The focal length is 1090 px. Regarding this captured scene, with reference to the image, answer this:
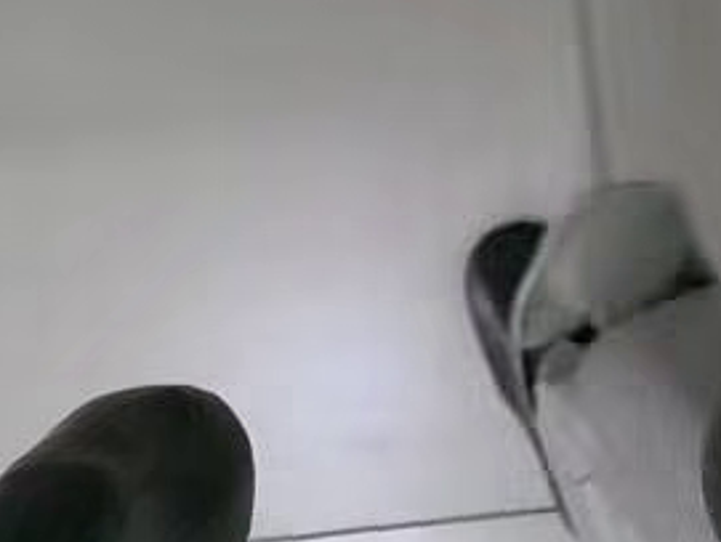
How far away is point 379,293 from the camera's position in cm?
62.7

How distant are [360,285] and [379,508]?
132mm

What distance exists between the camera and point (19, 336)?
65.0cm

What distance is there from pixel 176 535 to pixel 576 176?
533 millimetres

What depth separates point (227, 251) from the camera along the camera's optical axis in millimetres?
639

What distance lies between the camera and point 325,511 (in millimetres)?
635

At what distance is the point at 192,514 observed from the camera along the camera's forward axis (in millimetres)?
91

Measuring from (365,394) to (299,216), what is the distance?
0.110 m

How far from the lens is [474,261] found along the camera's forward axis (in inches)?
23.87

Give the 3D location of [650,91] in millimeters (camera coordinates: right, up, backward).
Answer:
(168, 103, -627)

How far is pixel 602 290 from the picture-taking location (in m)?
0.311

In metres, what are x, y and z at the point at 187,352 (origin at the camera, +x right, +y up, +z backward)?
(-0.101, -0.048, -0.642)

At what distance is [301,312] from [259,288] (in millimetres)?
29

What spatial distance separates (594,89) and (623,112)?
0.072ft

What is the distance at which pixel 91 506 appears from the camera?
7.3cm

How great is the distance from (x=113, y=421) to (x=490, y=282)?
1.667ft

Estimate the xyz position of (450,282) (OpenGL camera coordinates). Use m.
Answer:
(0.052, -0.007, -0.619)

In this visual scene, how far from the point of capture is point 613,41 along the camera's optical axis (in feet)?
2.065
